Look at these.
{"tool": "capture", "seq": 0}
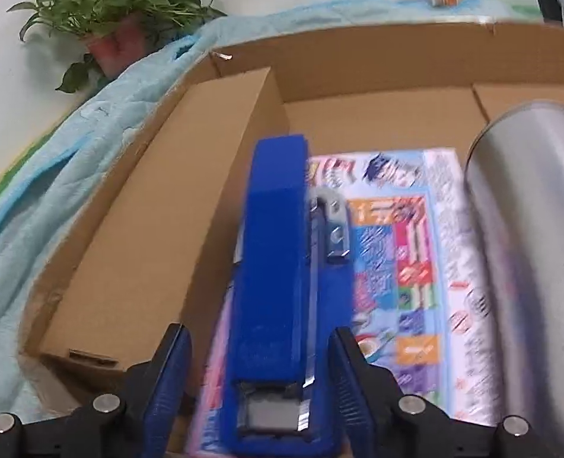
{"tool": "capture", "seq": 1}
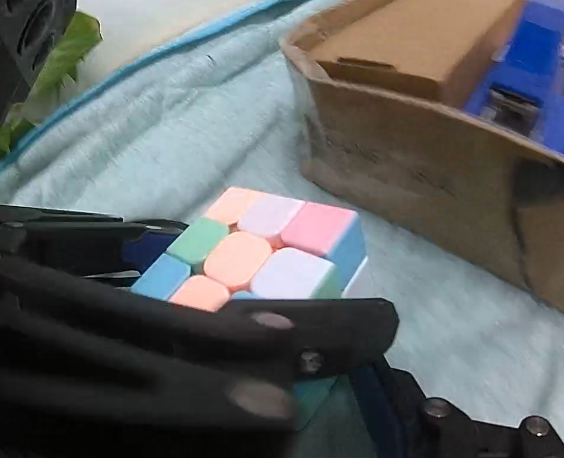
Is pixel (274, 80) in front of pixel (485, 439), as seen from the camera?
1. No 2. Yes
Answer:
1. No
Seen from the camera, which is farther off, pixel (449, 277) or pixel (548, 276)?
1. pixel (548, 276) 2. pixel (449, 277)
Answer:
2. pixel (449, 277)
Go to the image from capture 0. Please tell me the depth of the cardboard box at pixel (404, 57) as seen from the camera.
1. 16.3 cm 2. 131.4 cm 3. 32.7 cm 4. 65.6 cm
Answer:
3. 32.7 cm
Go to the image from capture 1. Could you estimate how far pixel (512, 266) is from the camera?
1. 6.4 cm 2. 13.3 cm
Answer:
2. 13.3 cm
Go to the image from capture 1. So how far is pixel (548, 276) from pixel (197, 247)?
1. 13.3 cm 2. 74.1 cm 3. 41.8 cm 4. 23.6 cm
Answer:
1. 13.3 cm
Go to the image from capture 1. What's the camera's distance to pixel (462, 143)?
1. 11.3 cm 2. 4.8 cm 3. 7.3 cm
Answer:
1. 11.3 cm
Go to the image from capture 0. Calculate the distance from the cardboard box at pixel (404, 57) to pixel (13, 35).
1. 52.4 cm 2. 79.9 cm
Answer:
2. 79.9 cm
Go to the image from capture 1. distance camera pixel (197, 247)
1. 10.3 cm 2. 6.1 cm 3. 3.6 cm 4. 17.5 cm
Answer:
1. 10.3 cm
